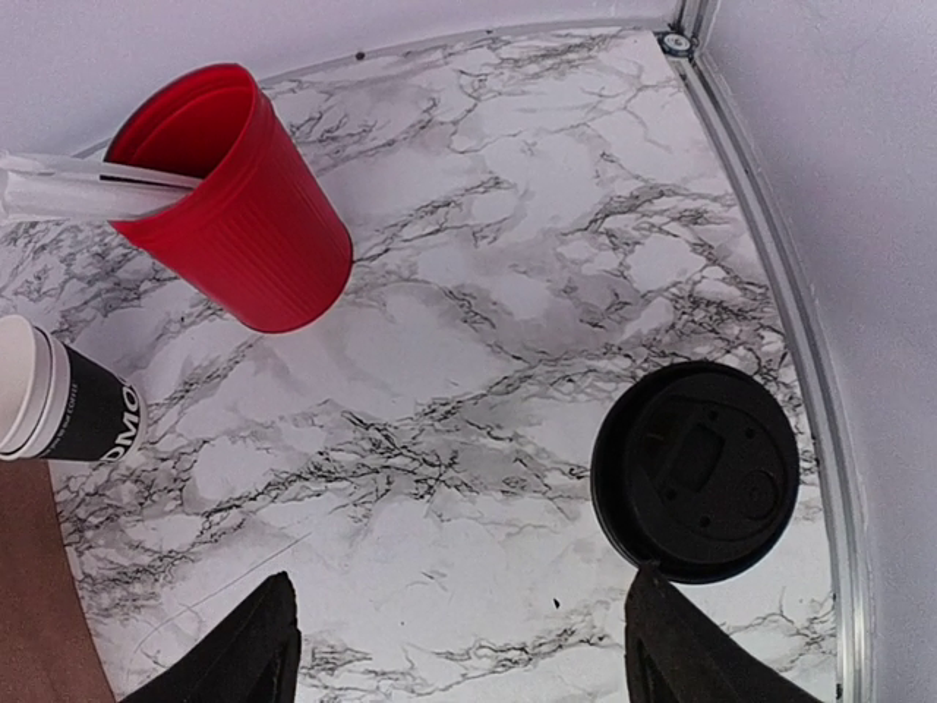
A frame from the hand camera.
### Cutting a strip off one side of this photo to lose the lid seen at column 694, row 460 but keep the red cup, which side should I cut, right or left?
A: right
B: left
A

### To grab the lid, should the operator jog the gripper to the left or right, as seen in the camera image?
A: left
B: right
B

